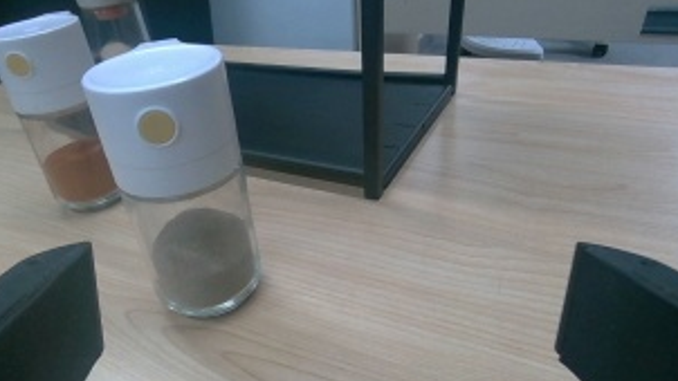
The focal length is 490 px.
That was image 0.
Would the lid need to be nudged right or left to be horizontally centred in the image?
Right.
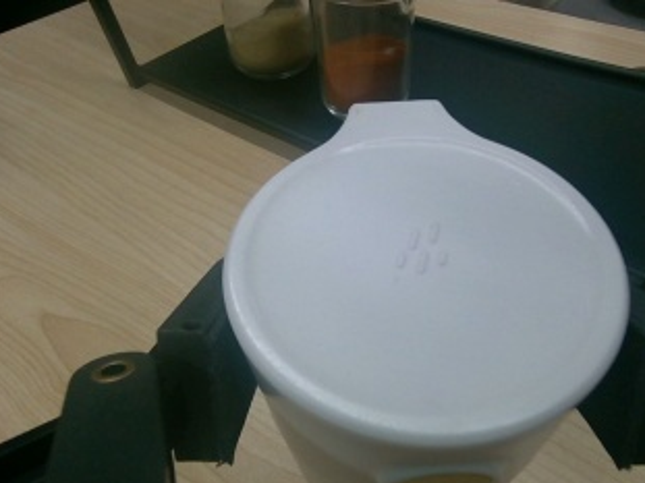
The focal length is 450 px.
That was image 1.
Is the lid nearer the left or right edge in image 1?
Right.
